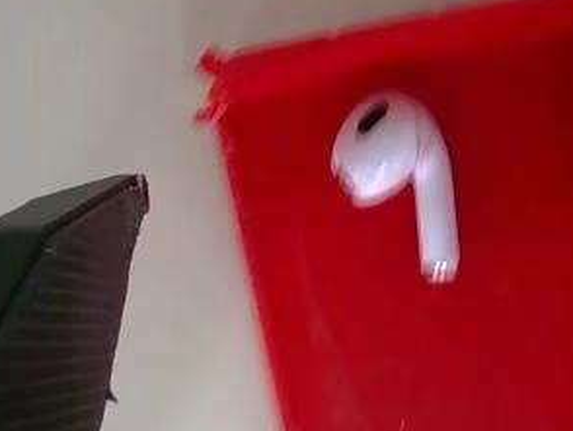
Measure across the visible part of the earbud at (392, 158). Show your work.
Physical span ≈ 3.0 cm
Opposite edges: (350, 115), (456, 224)
Apparent span = √((456 − 350)² + (224 − 115)²) = 152 px
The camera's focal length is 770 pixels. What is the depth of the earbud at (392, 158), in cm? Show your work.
Depth = focal length × physical span ÷ apparent span = 770 × 3.0 ÷ 152 = 15.2 cm
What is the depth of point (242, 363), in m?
0.157
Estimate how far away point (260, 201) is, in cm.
15.8
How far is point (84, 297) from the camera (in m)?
0.080
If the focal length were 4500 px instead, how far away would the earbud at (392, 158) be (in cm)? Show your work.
Depth = focal length × physical span ÷ apparent span = 4500 × 3.0 ÷ 152 = 88.8 cm
